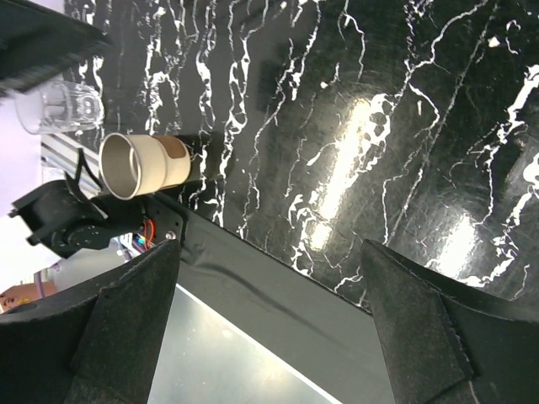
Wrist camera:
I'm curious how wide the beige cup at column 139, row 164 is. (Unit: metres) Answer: roughly 0.07 metres
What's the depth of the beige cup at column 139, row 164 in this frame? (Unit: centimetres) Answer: roughly 36 centimetres
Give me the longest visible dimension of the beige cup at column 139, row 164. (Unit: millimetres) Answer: roughly 108 millimetres
